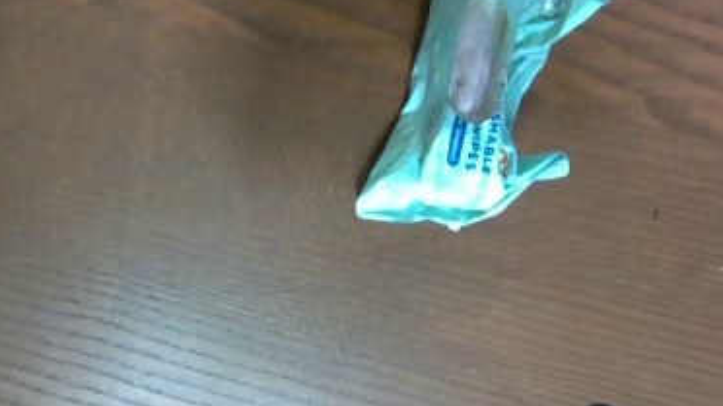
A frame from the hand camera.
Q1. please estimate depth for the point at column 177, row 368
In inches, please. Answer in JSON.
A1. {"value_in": 10.4}

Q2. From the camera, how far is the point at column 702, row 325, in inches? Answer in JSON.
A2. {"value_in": 11.7}

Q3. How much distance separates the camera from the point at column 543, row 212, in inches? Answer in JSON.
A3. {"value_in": 11.2}

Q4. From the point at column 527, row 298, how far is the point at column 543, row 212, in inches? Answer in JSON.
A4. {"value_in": 1.5}

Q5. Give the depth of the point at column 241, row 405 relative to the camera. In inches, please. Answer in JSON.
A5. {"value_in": 10.5}

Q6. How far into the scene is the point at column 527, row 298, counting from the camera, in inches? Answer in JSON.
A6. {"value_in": 11.2}

